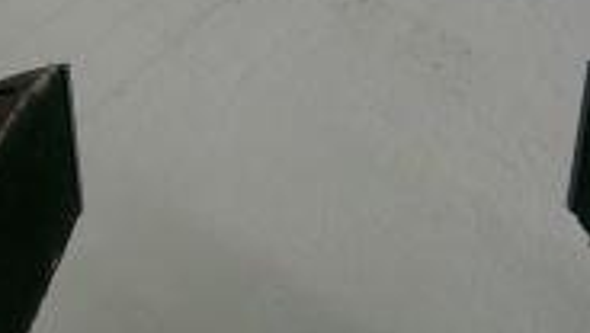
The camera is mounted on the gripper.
Query: Estimate how far from the lens the surface at x=469, y=222 is. (in centimetres) Just the number.
Result: 16.6
Query: Is it the case that the surface at x=123, y=209 is closer to the camera than the surface at x=325, y=40? (yes/no)
Result: Yes.
Query: How far from the camera would you say the surface at x=367, y=286 is? (in centimetres) Just the number.
Result: 15.7
